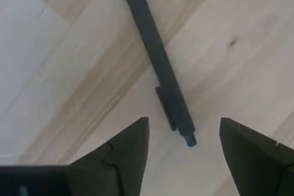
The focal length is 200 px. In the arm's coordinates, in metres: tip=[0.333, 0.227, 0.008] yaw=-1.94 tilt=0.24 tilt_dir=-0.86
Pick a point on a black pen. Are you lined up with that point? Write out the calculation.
Black pen: at (159, 60)
Spot straight below the gripper: (178, 124)
Gap right in the picture ≈ -0.012 m
Gap up in the picture ≈ 0.038 m
Picture right, in the arm's axes = (cos(yaw), sin(yaw)) = (cos(-1.94), sin(-1.94)) = (-0.361, -0.933)
Picture up, in the arm's axes = (-sin(yaw), cos(yaw)) = (0.933, -0.361)
Move = gap right × picture right + gap up × picture up = -0.012 × (-0.361, -0.933) + 0.038 × (0.933, -0.361) = (0.040, -0.003) m
Goal = tip + move = (0.333, 0.227) + (0.040, -0.003) = (0.373, 0.224) m
Length of the move = √(0.040² + (-0.003)²) = 0.040 m
Lined up (within 0.02 m)? 0.040 ≥ 0.02, so no
